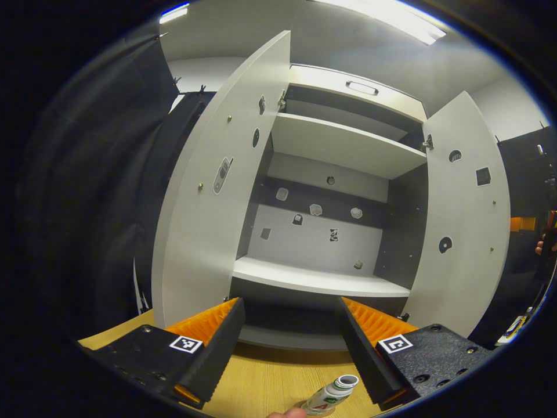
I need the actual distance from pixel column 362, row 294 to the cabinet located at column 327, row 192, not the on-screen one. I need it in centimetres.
42.0 cm
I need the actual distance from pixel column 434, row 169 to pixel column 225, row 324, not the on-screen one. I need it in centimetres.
56.5 cm
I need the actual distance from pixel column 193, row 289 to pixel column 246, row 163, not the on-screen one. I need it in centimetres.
25.0 cm
